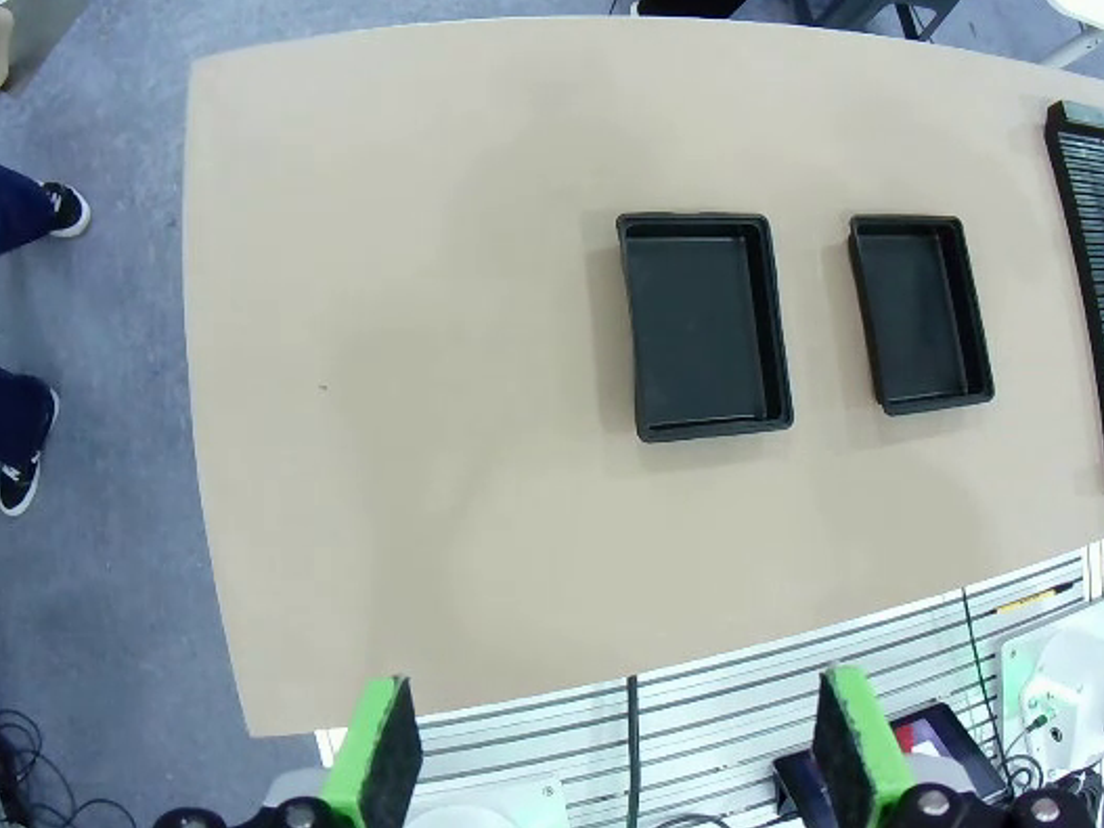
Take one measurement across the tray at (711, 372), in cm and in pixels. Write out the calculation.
Physical size ~ 12.6 cm
Edge pixels: (633, 329), (777, 314)
Apparent size = sqrt((777 - 633)**2 + (329 - 314)**2) = 145 px
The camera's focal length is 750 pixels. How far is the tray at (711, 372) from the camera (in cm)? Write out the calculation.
Depth = focal length * physical size / apparent size = 750 * 12.6 / 145 = 65.2 cm
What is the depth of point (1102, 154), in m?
0.76
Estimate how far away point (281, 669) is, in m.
0.56
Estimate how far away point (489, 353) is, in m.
0.60
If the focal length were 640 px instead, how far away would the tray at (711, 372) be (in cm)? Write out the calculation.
Depth = focal length * physical size / apparent size = 640 * 12.6 / 145 = 55.6 cm
